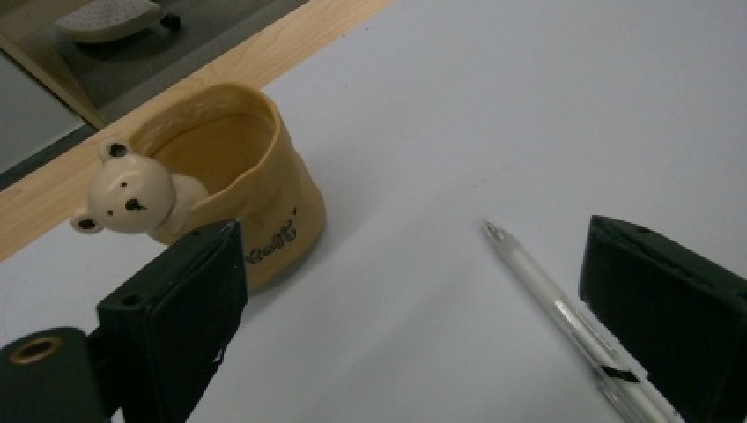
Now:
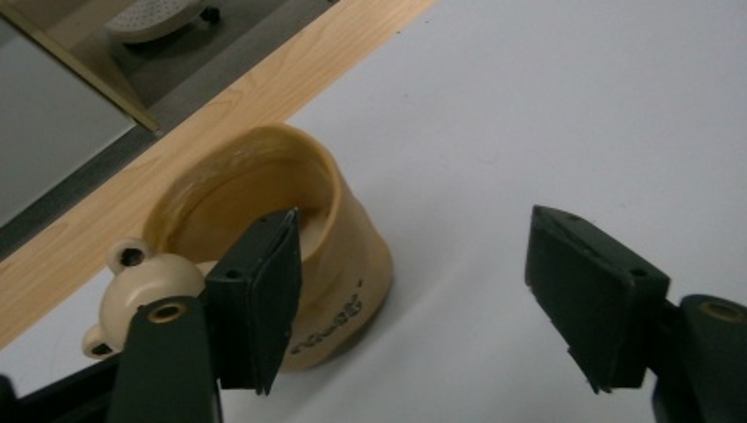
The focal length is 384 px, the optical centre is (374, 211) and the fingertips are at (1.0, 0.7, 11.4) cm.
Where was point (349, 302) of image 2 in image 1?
[285, 226]
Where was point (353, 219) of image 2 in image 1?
[289, 155]
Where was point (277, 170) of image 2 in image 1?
[231, 125]
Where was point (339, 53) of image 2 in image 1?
[292, 52]
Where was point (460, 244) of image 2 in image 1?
[382, 196]
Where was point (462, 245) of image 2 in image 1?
[383, 197]
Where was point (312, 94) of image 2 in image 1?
[267, 83]
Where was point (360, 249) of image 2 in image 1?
[295, 180]
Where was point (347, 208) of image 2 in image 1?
[286, 147]
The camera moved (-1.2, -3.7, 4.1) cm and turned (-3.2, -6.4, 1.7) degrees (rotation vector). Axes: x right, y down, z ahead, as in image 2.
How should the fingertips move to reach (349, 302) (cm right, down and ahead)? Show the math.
In image 1: (285, 226)
Lens distortion: small
With the camera's turn undone = (285, 226) rotated by (3.2, 6.4, -1.7) degrees = (329, 206)
Parallax in y = 206 - 302 = -96 px
Pixels from centre = 206 - 211 = -5 px
Depth = (focal length * move down - pixels from centre * move ahead) / parallax = (384 * (-3.7) - (-5) * 4.1) / (-96) = (-1420.8 - (-20.5)) / (-96) = -1400.3 / (-96) = 14.6 cm
Right of the camera = (x - centre x) * depth / focal length = (349 - 374) * 14.6 / 384 = -1.0 cm
Down from the camera = (y - centre y) * depth / focal length = (302 - 211) * 14.6 / 384 = 3.5 cm
From the fingertips = (right, down, depth) - fingertips = (-1.0, 3.5, 14.6) - (1.0, 0.7, 11.4) = (-2.0, 2.8, 3.2) cm
If I closed now, would that point be between the fingertips? no
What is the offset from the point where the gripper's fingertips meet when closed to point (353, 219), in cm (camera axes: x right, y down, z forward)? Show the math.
In image 1: (289, 155)
Lens distortion: small
With the camera's turn undone = (289, 155) rotated by (3.2, 6.4, -1.7) degrees = (331, 136)
Parallax in y = 136 - 219 = -83 px
Pixels from centre = 136 - 211 = -75 px
Depth = (focal length * move down - pixels from centre * move ahead) / parallax = (384 * (-3.7) - (-75) * 4.1) / (-83) = (-1420.8 - (-307.5)) / (-83) = -1113.3 / (-83) = 13.4 cm
Right of the camera = (x - centre x) * depth / focal length = (353 - 374) * 13.4 / 384 = -0.7 cm
Down from the camera = (y - centre y) * depth / focal length = (219 - 211) * 13.4 / 384 = 0.3 cm
From the fingertips = (right, down, depth) - fingertips = (-0.7, 0.3, 13.4) - (1.0, 0.7, 11.4) = (-1.7, -0.4, 2.0) cm
If I closed now, would that point be between the fingertips? no
